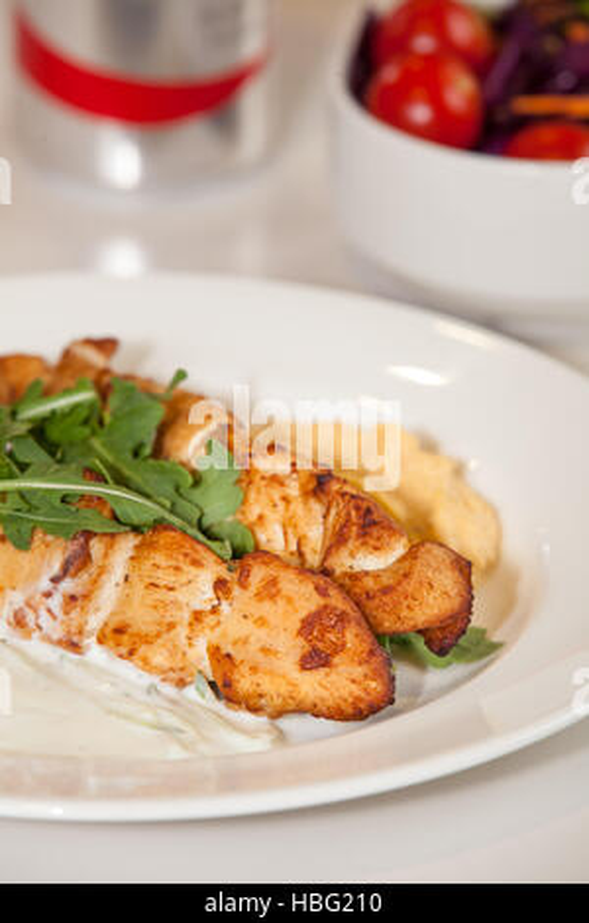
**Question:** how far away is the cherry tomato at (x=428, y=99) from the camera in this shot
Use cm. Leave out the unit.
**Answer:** 68.4

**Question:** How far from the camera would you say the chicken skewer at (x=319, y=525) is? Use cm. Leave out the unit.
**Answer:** 53.8

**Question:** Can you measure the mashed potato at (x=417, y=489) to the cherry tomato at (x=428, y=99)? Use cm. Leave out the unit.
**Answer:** 15.8

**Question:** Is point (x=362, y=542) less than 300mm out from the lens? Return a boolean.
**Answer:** false

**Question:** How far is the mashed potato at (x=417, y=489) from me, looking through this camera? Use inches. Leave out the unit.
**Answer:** 22.7

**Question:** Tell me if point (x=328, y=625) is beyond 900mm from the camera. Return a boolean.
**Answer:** false

